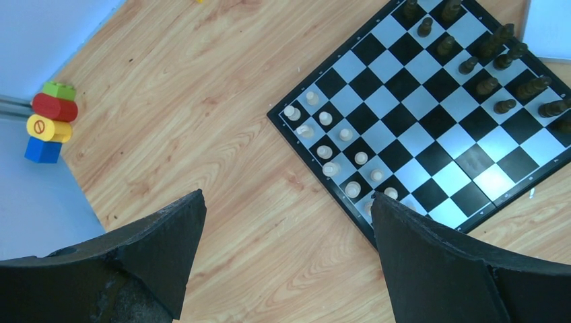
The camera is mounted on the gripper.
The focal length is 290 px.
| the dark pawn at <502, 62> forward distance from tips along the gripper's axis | 21.5 cm |
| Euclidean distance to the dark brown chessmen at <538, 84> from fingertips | 31.7 cm |
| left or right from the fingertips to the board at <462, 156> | right |
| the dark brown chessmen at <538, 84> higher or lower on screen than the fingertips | higher |
